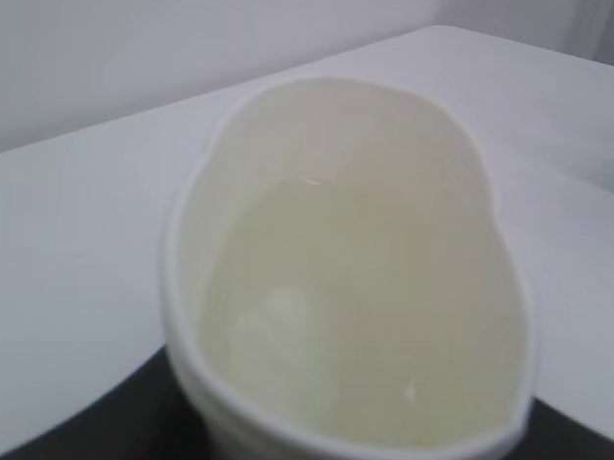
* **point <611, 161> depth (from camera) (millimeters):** 384
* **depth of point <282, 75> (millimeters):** 478
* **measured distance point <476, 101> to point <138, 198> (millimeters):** 335
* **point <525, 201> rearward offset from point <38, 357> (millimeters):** 120
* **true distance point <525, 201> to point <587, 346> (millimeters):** 121
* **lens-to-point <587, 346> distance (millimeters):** 221
